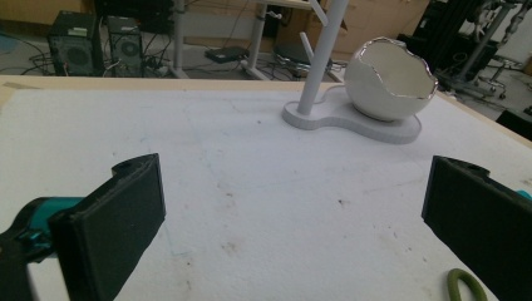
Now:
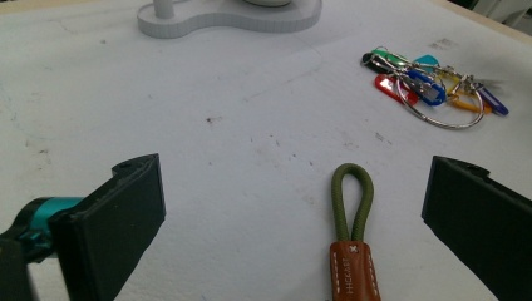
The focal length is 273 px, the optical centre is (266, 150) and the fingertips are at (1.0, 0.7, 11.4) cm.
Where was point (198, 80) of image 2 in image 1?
[329, 168]
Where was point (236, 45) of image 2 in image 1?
[354, 146]
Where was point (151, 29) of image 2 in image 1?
[293, 120]
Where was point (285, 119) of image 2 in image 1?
[399, 216]
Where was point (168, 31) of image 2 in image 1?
[306, 125]
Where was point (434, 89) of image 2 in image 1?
out of view
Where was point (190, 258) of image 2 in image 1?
out of view
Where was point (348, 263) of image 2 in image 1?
out of view
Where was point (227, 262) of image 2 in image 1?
out of view
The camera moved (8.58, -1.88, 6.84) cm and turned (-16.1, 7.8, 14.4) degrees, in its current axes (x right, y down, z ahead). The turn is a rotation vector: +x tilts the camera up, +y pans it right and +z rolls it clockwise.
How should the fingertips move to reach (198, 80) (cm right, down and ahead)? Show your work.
Same point in image 1: (329, 168)
Lens distortion: small
With the camera's turn undone = (329, 168) rotated by (16.1, -7.8, -14.4) degrees = (285, 80)
Shift in x = 285 - 198 = 87 px
Pixels from centre = 285 - 266 = 19 px
Depth = (focal length * move right - pixels from centre * move ahead) / shift = (273 * 8.58 - 19 * 6.84) / 87 = (2342.34 - 129.96) / 87 = 2212.38 / 87 = 25.4 cm
Right of the camera = (x - centre x) * depth / focal length = (198 - 266) * 25.4 / 273 = -6.3 cm
Down from the camera = (y - centre y) * depth / focal length = (80 - 150) * 25.4 / 273 = -6.5 cm
From the fingertips = (right, down, depth) - fingertips = (-6.3, -6.5, 25.4) - (1.0, 0.7, 11.4) = (-7.3, -7.2, 14.0) cm
Between the fingers? no
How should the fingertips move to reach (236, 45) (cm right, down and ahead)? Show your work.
Same point in image 1: (354, 146)
Lens distortion: small
With the camera's turn undone = (354, 146) rotated by (16.1, -7.8, -14.4) degrees = (305, 51)
Shift in x = 305 - 236 = 69 px
Pixels from centre = 305 - 266 = 39 px
Depth = (focal length * move right - pixels from centre * move ahead) / shift = (273 * 8.58 - 39 * 6.84) / 69 = (2342.34 - 266.76) / 69 = 2075.58 / 69 = 30.1 cm
Right of the camera = (x - centre x) * depth / focal length = (236 - 266) * 30.1 / 273 = -3.3 cm
Down from the camera = (y - centre y) * depth / focal length = (45 - 150) * 30.1 / 273 = -11.6 cm
From the fingertips = (right, down, depth) - fingertips = (-3.3, -11.6, 30.1) - (1.0, 0.7, 11.4) = (-4.3, -12.3, 18.7) cm
Between the fingers? no
